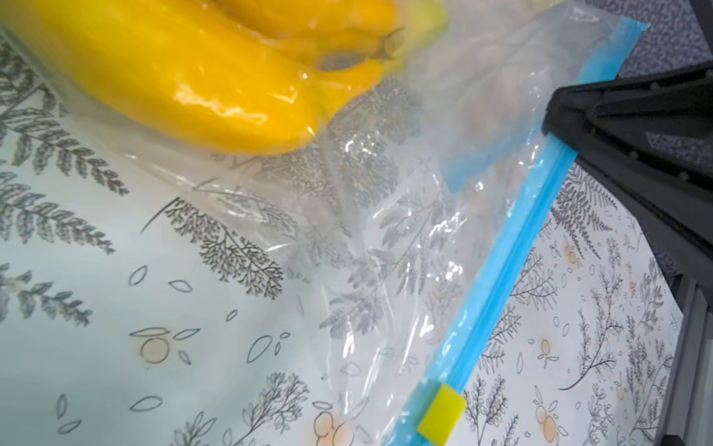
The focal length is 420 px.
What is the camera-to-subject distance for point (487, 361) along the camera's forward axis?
0.208 m

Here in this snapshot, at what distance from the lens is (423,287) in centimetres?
19.7

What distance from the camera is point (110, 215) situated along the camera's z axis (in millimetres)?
131

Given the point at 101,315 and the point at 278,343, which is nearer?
the point at 101,315

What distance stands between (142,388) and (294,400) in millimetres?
48

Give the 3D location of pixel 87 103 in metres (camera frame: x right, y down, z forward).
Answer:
(-0.082, -0.034, 0.137)

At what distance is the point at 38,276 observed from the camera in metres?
0.118

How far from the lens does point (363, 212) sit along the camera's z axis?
18.9cm

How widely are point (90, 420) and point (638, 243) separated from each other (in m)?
0.417

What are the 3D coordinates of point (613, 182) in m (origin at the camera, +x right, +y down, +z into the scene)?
(0.092, -0.013, 0.144)

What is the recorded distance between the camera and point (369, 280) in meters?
0.180

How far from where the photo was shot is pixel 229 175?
15.7 centimetres

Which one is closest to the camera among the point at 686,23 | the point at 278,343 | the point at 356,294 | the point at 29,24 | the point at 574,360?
the point at 29,24

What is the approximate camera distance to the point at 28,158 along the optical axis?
0.408 feet

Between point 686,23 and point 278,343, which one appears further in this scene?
point 686,23

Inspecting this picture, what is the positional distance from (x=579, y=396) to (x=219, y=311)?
0.225 m

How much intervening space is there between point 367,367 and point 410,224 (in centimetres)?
6.9
